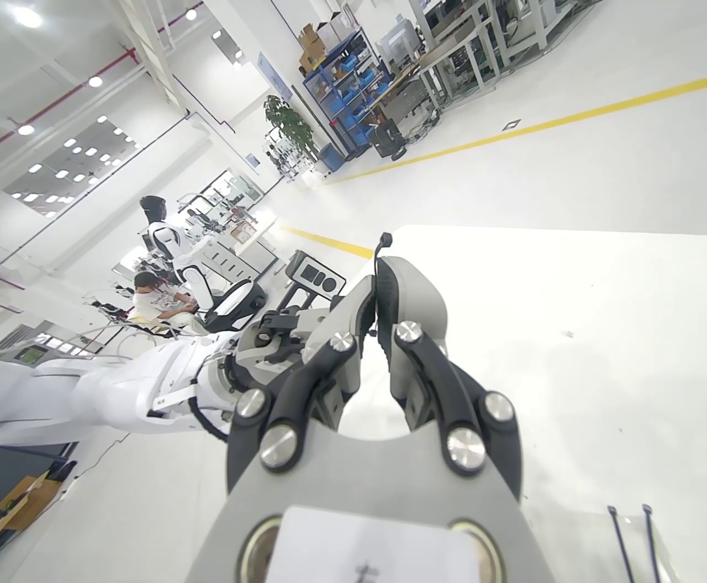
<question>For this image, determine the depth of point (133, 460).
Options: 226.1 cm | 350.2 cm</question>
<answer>226.1 cm</answer>
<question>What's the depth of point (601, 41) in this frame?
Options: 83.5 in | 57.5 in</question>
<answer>83.5 in</answer>
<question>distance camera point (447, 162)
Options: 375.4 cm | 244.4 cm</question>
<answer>244.4 cm</answer>
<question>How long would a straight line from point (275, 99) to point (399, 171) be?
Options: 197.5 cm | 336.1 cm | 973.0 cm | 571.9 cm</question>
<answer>336.1 cm</answer>
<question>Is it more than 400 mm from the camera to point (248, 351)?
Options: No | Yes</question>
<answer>No</answer>
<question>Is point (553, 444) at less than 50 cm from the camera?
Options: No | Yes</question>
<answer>Yes</answer>
